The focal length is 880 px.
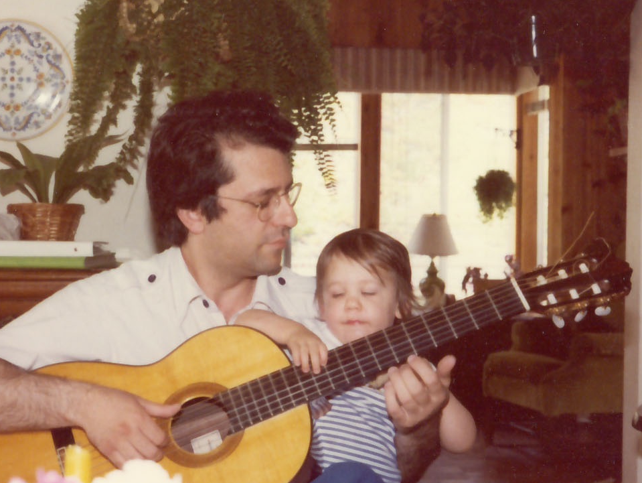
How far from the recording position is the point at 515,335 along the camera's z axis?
5021mm

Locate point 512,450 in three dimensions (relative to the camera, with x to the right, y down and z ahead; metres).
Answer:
(0.99, 1.08, 4.51)

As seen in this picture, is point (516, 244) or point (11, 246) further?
point (516, 244)

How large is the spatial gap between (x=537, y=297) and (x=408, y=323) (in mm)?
211

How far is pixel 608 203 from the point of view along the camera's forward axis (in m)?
6.47

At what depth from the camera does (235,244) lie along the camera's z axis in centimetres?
162

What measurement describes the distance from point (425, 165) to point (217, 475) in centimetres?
622

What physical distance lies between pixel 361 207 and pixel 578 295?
232 inches

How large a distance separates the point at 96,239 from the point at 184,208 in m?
0.74

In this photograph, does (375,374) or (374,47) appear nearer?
(375,374)

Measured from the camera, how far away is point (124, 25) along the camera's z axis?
64.1 inches

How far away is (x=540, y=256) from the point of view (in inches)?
280

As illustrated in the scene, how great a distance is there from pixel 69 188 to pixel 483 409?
3.42m

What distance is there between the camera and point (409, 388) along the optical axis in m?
1.40

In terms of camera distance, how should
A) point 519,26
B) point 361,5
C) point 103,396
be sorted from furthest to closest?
point 361,5, point 519,26, point 103,396

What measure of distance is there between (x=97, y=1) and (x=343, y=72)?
539 mm

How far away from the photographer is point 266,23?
1574 mm

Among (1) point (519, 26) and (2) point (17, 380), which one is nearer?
(2) point (17, 380)

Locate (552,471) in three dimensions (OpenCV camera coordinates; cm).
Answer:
(107, 106, 404)

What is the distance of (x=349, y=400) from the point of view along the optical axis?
5.25 ft

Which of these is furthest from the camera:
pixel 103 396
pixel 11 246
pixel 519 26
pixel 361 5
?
pixel 361 5

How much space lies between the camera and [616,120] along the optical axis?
451 centimetres

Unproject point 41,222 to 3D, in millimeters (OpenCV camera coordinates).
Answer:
(-657, -44, 2092)
